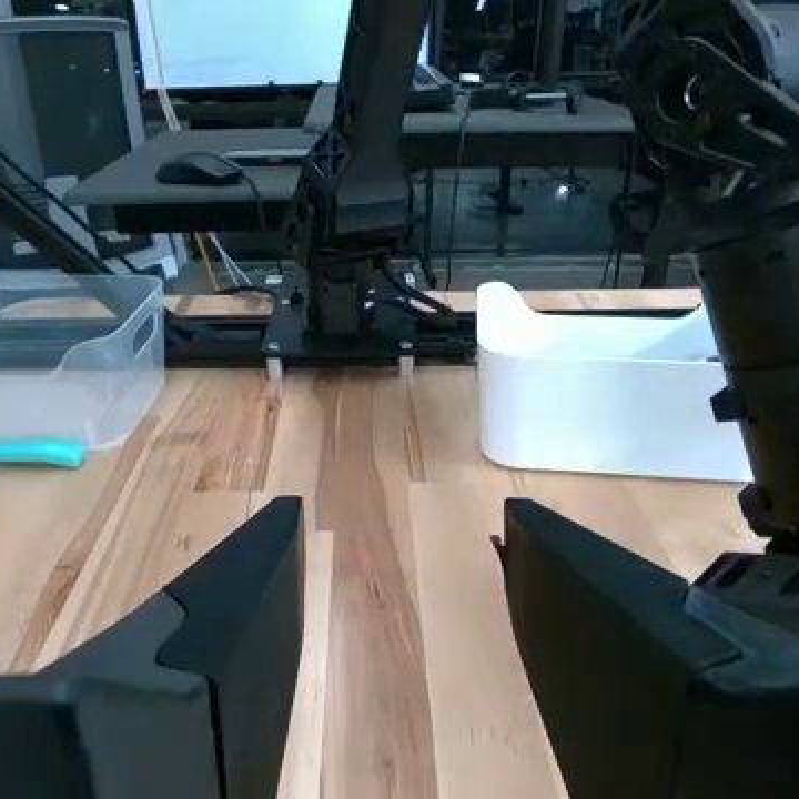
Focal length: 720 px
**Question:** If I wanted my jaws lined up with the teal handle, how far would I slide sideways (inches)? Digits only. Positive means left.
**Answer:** 8.0

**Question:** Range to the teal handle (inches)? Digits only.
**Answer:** 18.2

